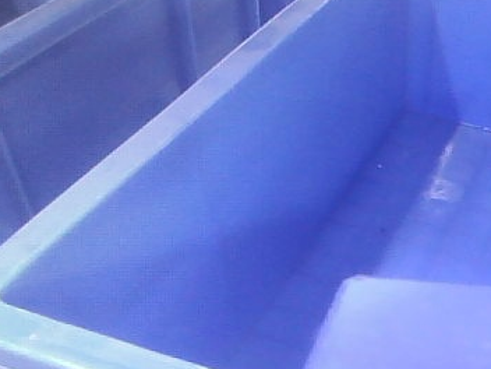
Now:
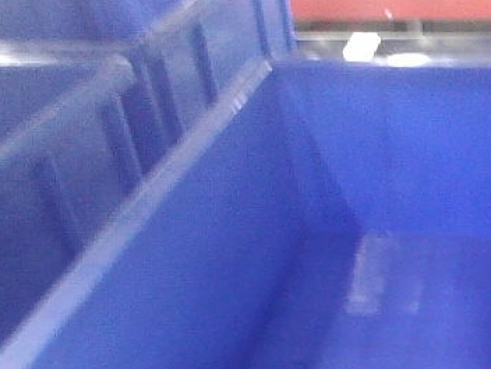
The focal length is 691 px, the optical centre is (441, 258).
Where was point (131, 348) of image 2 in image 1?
[237, 170]
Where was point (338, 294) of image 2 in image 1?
[425, 174]
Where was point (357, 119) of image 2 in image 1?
[483, 1]
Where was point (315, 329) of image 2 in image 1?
[398, 202]
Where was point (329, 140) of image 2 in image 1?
[450, 17]
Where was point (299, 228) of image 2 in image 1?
[399, 102]
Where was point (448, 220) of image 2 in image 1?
out of view
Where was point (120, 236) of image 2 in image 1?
[246, 58]
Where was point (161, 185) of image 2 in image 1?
[289, 18]
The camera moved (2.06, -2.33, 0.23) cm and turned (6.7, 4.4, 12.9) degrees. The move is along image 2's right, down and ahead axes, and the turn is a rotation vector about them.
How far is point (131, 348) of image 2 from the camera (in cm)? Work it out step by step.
In image 1: (237, 170)
Lens distortion: small
Corrected for the turn = (237, 170) rotated by (-6.7, -4.4, -12.9) degrees = (173, 304)
Disparity in y = 304 − 348 = -44 px
Pixels from centre = 304 − 258 = 46 px
Depth = (focal length × move down − pixels from centre × move ahead) ÷ disparity = (691 × (-2.33) − 46 × 0.23) ÷ (-44) = (-1610.03 − 10.58) ÷ (-44) = -1620.61 ÷ (-44) = 36.8 cm
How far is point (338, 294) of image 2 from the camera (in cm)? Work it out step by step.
In image 1: (425, 174)
Lens distortion: small
Corrected for the turn = (425, 174) rotated by (-6.7, -4.4, -12.9) degrees = (363, 266)
Disparity in y = 266 − 294 = -28 px
Pixels from centre = 266 − 258 = 8 px
Depth = (focal length × move down − pixels from centre × move ahead) ÷ disparity = (691 × (-2.33) − 8 × 0.23) ÷ (-28) = (-1610.03 − 1.84) ÷ (-28) = -1611.87 ÷ (-28) = 57.6 cm
